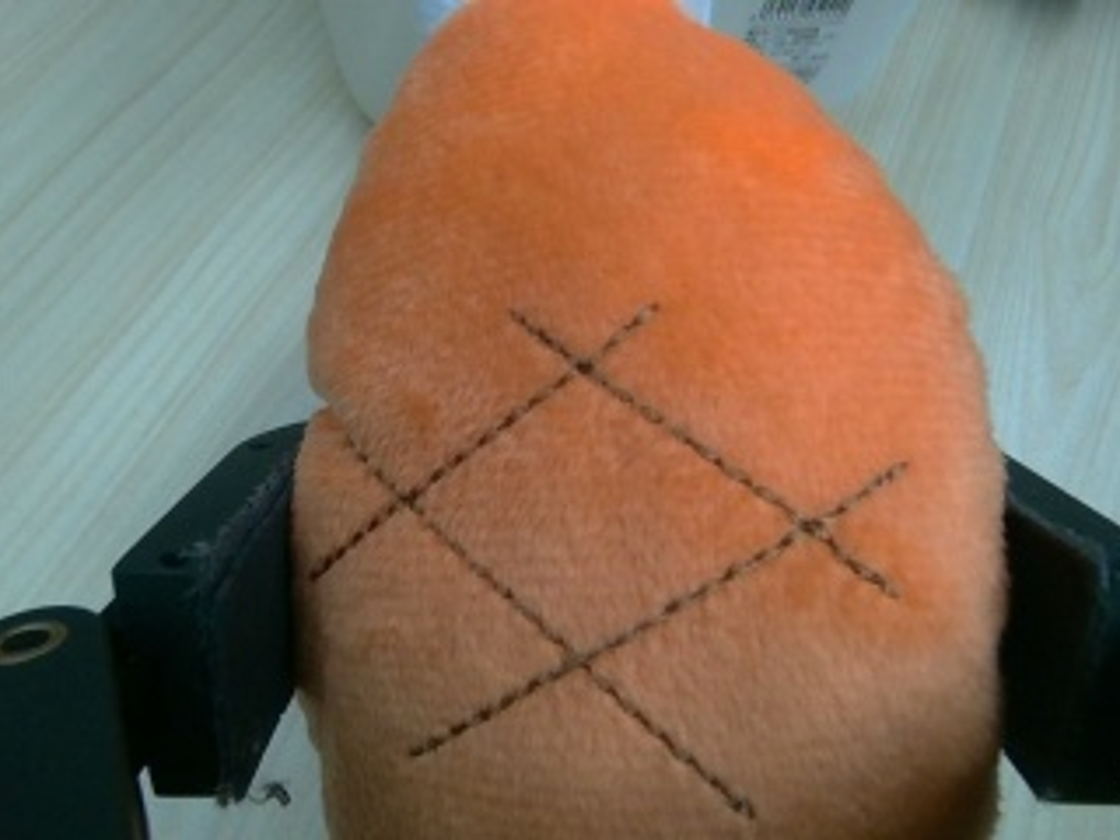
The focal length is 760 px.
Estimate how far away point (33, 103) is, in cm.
24.3
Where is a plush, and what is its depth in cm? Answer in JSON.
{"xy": [649, 495], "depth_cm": 6.3}
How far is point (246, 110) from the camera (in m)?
0.246
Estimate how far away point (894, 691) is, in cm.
6.1
